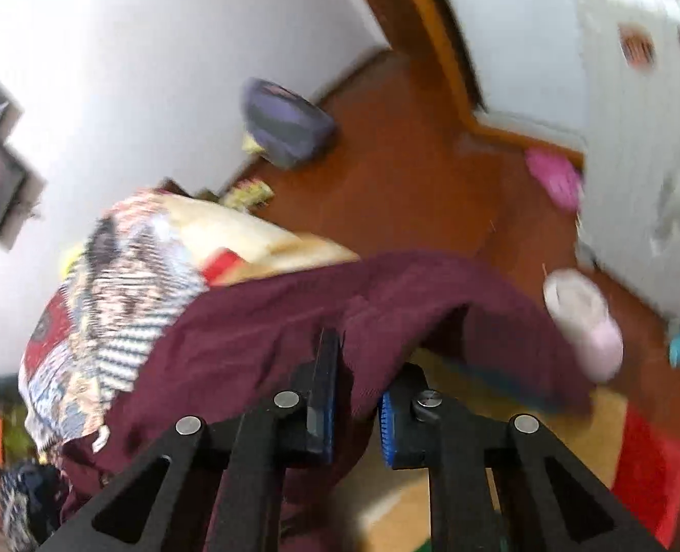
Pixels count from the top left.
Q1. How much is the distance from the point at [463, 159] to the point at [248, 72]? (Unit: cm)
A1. Approximately 110cm

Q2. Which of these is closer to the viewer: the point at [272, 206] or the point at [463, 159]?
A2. The point at [463, 159]

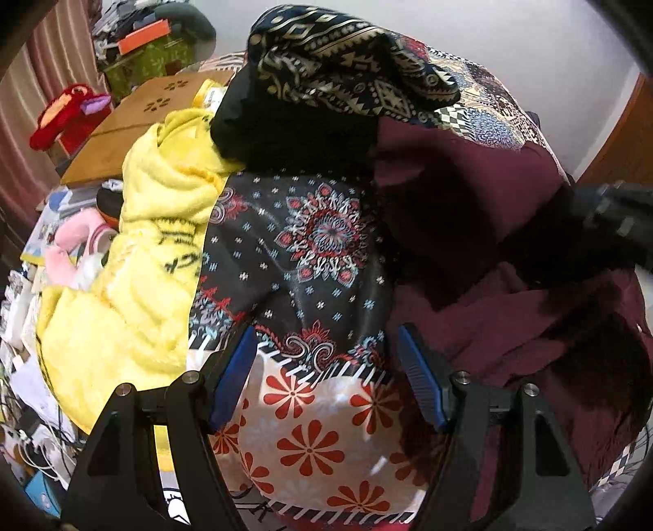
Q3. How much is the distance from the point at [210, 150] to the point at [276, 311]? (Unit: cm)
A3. Approximately 19cm

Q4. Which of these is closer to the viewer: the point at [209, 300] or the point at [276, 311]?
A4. The point at [209, 300]

